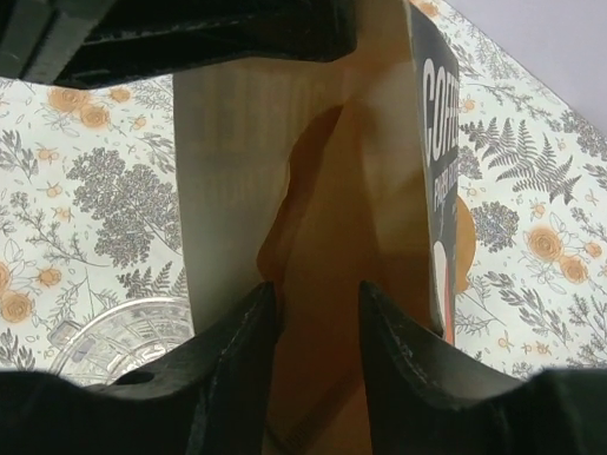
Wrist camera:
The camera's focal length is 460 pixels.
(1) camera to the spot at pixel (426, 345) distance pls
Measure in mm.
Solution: about 90 millimetres
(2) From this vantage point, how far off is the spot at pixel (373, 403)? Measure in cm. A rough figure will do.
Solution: about 11 centimetres
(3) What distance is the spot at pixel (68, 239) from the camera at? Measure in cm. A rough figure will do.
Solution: about 47 centimetres
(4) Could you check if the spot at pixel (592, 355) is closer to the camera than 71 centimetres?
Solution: yes
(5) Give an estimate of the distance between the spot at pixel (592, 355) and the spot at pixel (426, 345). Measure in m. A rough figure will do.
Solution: about 0.47 metres
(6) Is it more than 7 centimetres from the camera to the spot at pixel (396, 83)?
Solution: yes
